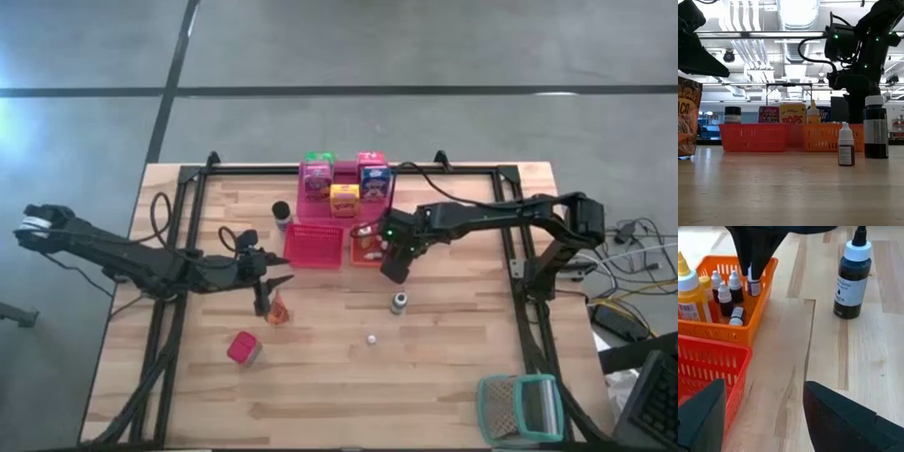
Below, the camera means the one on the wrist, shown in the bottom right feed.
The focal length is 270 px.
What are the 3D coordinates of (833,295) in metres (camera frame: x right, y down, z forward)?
(0.060, -0.064, 0.419)

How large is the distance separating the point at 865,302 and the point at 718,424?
1.162ft

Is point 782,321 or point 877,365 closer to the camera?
point 877,365

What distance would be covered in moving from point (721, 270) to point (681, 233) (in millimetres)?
293

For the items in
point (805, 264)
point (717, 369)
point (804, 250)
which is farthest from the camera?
point (804, 250)

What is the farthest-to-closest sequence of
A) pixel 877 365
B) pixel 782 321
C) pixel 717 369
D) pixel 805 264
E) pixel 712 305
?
pixel 805 264 → pixel 782 321 → pixel 712 305 → pixel 877 365 → pixel 717 369

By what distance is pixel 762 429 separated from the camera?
0.851 feet

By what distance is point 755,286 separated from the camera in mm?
363

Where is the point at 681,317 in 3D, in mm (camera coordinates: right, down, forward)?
(-131, -25, 307)

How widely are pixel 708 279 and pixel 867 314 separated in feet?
0.701

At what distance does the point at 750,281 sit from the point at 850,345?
0.151 m

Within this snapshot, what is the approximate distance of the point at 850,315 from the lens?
374 mm

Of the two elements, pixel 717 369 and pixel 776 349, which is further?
pixel 776 349

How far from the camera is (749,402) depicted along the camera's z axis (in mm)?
280

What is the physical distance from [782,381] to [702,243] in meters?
0.394

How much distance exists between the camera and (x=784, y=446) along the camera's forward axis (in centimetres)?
24.8

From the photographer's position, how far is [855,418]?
0.077 metres

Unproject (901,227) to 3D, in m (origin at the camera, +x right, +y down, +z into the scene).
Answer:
(0.211, -0.218, 0.580)

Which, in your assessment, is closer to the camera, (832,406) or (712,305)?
(832,406)

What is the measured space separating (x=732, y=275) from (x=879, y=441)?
0.344m

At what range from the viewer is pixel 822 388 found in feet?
0.328

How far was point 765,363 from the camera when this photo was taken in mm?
320

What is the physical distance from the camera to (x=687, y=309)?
0.292 metres
